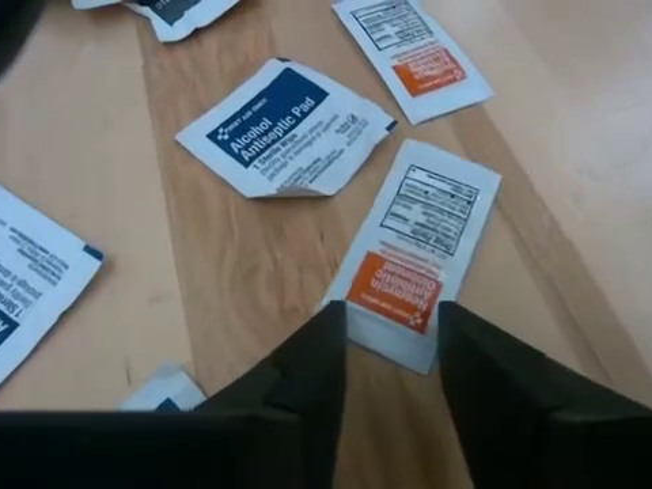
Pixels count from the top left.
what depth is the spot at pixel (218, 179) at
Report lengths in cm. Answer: Roughly 11 centimeters.
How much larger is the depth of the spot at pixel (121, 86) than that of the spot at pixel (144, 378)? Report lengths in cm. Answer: Roughly 3 centimeters.
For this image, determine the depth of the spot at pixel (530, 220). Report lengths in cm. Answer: Roughly 10 centimeters.
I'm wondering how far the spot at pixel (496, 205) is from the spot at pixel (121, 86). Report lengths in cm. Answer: Roughly 10 centimeters.
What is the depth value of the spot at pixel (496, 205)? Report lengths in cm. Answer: Roughly 10 centimeters.
